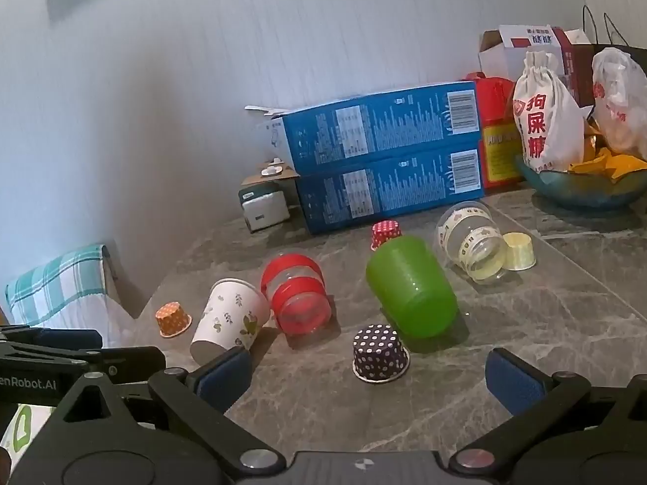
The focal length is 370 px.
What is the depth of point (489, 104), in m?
0.57
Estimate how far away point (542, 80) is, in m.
0.46
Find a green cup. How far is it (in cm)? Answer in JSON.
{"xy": [405, 275], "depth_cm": 32.1}
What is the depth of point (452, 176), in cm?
59.2
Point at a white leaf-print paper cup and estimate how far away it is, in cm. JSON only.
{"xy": [238, 309], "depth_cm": 34.0}
